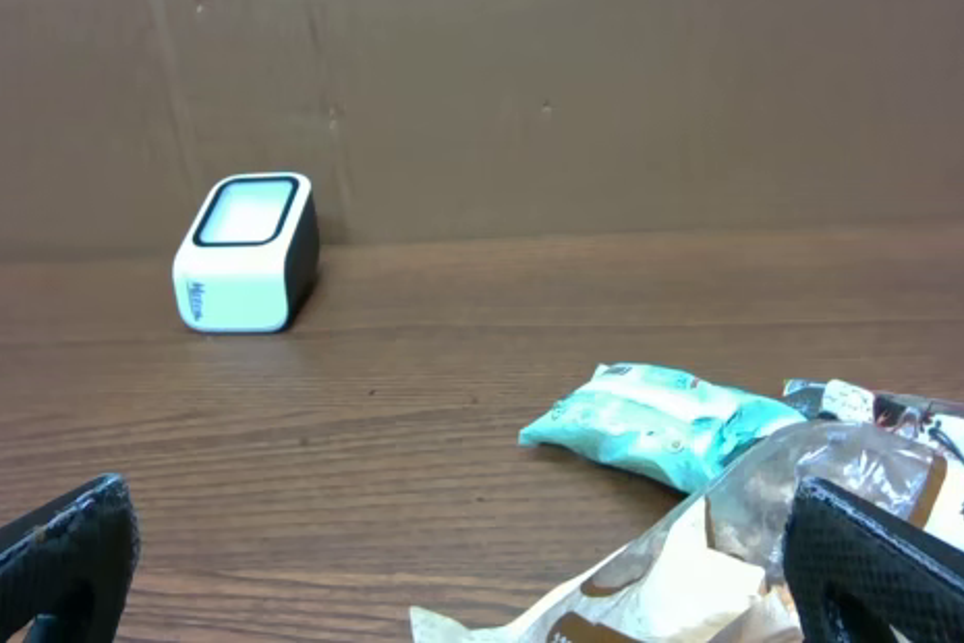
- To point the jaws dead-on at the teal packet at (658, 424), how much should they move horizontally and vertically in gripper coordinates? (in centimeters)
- 9.5 cm right / 13.0 cm down
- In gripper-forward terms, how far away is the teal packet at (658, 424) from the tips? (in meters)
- roughly 0.189 m
